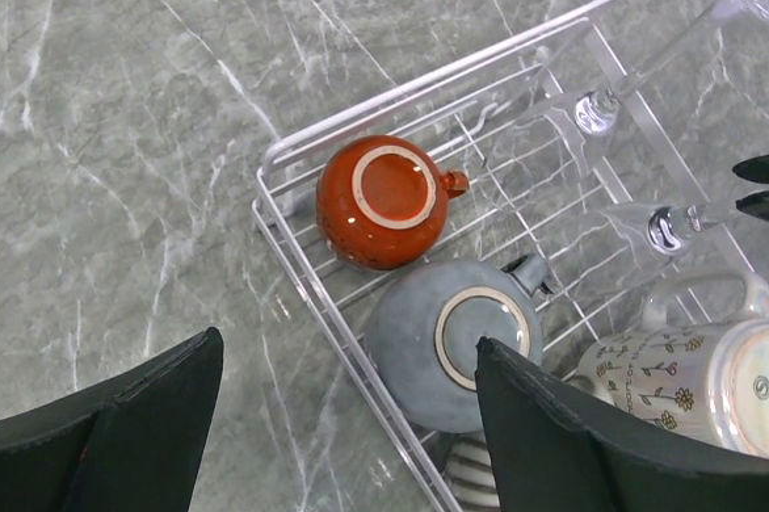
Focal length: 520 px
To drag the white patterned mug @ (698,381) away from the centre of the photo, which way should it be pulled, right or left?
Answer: right
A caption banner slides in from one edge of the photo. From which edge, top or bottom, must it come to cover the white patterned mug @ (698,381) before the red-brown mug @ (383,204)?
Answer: bottom
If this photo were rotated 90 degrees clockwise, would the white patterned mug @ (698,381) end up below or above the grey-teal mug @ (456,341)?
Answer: below
